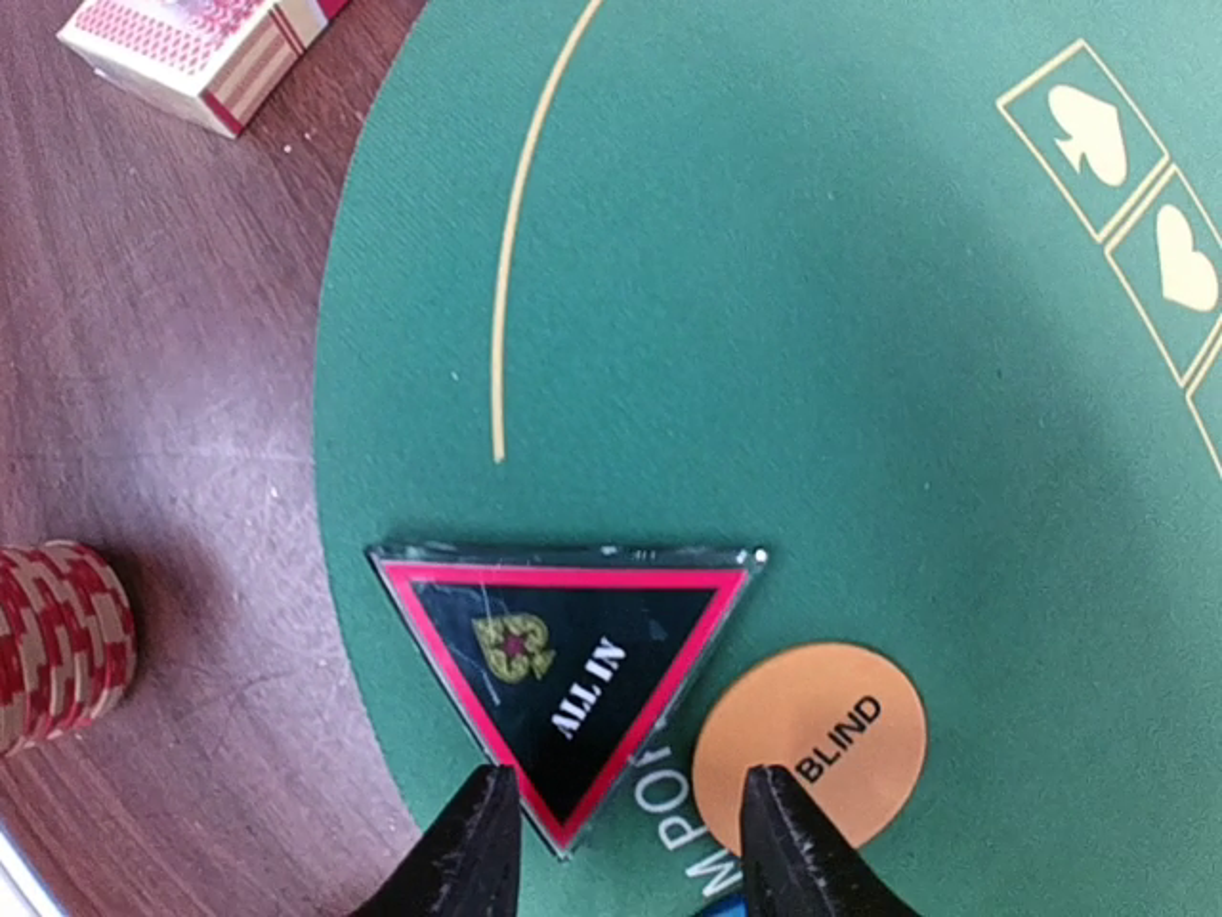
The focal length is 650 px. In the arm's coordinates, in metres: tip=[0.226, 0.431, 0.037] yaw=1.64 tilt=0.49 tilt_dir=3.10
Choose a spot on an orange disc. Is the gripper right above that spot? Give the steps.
Orange disc: pixel (829, 711)
Where the gripper would land: (625, 765)
Gap right in the image ≈ 0.040 m
Gap up in the image ≈ 0.006 m
Image right, in the arm's axes = (cos(yaw), sin(yaw)) = (cos(1.64), sin(1.64)) = (-0.069, 0.998)
Image up, in the arm's axes = (-sin(yaw), cos(yaw)) = (-0.998, -0.069)
Move = gap right × image right + gap up × image up = 0.040 × (-0.069, 0.998) + 0.006 × (-0.998, -0.069) = (-0.009, 0.040) m
Goal = tip + move = (0.226, 0.431) + (-0.009, 0.040) = (0.217, 0.471) m
Length of the move = √((-0.009)² + 0.040²) = 0.041 m
Lined up (within 0.02 m)? 0.041 ≥ 0.02, so no
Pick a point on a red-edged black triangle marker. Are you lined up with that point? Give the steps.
Red-edged black triangle marker: pixel (562, 654)
Where the gripper would land: (625, 765)
Gap right in the image ≈ -0.010 m
Gap up in the image ≈ 0.023 m
Image right, in the arm's axes = (cos(yaw), sin(yaw)) = (cos(1.64), sin(1.64)) = (-0.069, 0.998)
Image up, in the arm's axes = (-sin(yaw), cos(yaw)) = (-0.998, -0.069)
Move = gap right × image right + gap up × image up = -0.010 × (-0.069, 0.998) + 0.023 × (-0.998, -0.069) = (-0.022, -0.012) m
Goal = tip + move = (0.226, 0.431) + (-0.022, -0.012) = (0.204, 0.419) m
Length of the move = √((-0.022)² + (-0.012)²) = 0.025 m
Lined up (within 0.02 m)? 0.025 ≥ 0.02, so no
